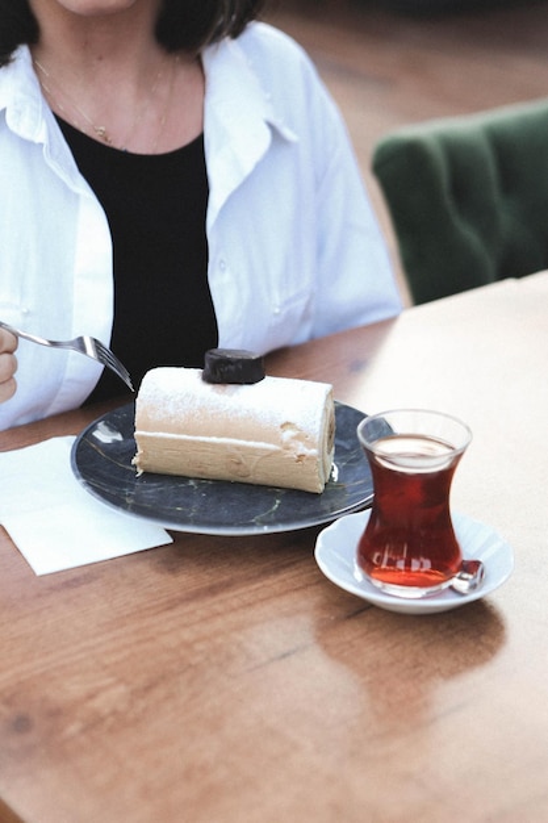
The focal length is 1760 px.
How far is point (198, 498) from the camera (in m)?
1.06
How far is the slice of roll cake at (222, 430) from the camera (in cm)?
106.9
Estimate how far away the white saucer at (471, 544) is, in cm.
99.7
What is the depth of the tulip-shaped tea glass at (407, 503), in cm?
97.4
